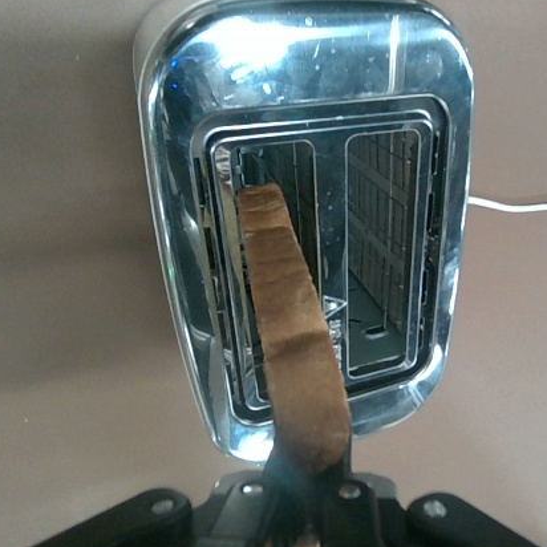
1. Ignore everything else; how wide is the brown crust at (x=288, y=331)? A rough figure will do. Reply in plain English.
The estimated width of the brown crust at (x=288, y=331) is 2 centimetres.
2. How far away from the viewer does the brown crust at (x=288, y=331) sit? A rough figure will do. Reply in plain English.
Seen from the camera, the brown crust at (x=288, y=331) lies at a depth of 15 centimetres.
